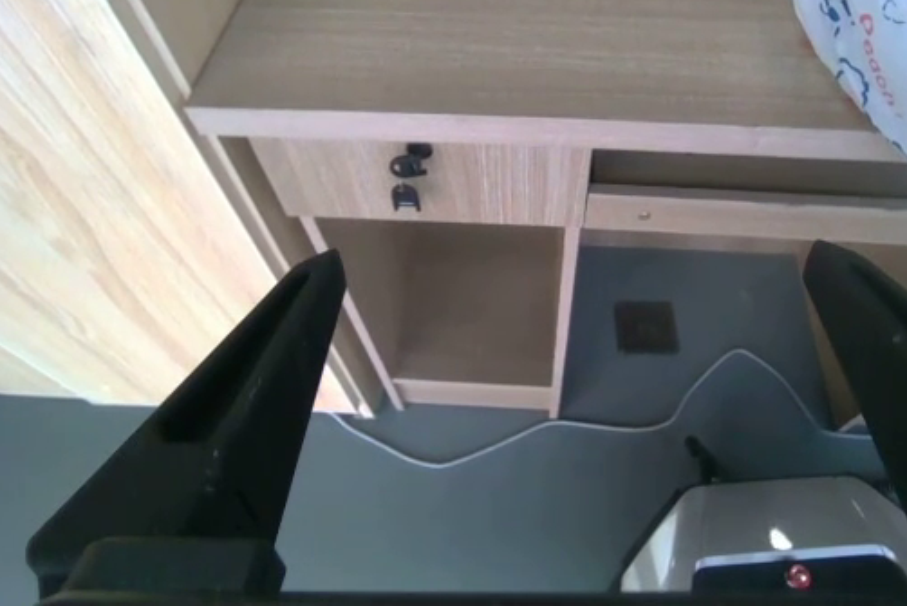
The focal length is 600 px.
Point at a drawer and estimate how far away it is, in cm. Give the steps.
Position in the image: (490, 183)
Opposite edges: (268, 176), (586, 188)
Size in pixels = sqrt((586 - 268)^2 + (188 - 176)^2) = 318 px
Real size ≈ 26.8 cm
Depth = focal length * real size / size in pixels = 600 * 26.8 / 318 = 50.6 cm
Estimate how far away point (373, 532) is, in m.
0.901
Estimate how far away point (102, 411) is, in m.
1.012
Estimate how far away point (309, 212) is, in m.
0.542
